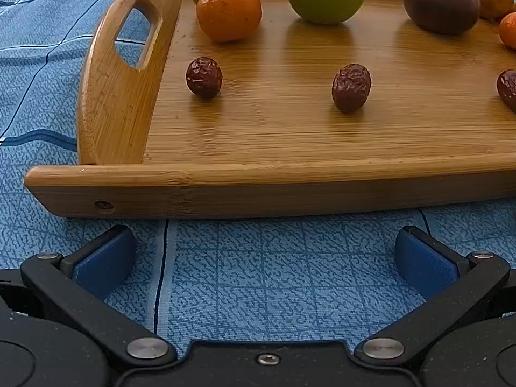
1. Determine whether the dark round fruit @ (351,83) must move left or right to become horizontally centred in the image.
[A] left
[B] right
A
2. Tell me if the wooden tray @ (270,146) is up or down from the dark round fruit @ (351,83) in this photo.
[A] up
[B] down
B
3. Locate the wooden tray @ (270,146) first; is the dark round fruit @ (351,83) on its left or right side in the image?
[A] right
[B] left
A
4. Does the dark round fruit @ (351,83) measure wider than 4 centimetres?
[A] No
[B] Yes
A
